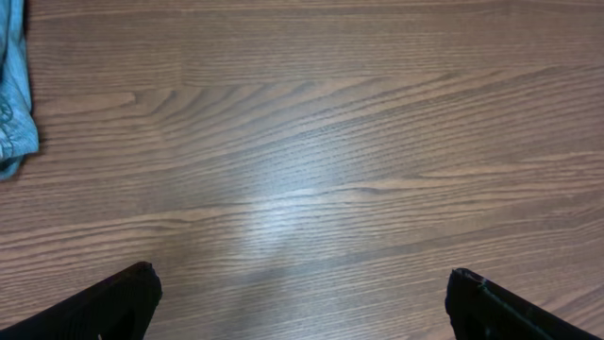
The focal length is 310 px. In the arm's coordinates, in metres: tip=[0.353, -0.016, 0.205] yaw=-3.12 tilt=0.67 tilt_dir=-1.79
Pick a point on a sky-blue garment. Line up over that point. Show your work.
Sky-blue garment: pixel (17, 127)
Spot straight below the gripper: (260, 245)
Error right in the image ≈ -0.206 m
Error up in the image ≈ 0.096 m
Image right, in the arm's axes = (cos(yaw), sin(yaw)) = (cos(-3.12), sin(-3.12)) = (-1.000, -0.022)
Image up, in the arm's axes = (-sin(yaw), cos(yaw)) = (0.022, -1.000)
Move = error right × image right + error up × image up = -0.206 × (-1.000, -0.022) + 0.096 × (0.022, -1.000) = (0.208, -0.091) m
Goal = tip + move = (0.353, -0.016) + (0.208, -0.091) = (0.561, -0.107) m
Distance to move = √(0.208² + (-0.091)²) = 0.227 m
Lined up to begin with (within 0.02 m)? 0.227 ≥ 0.02, so no
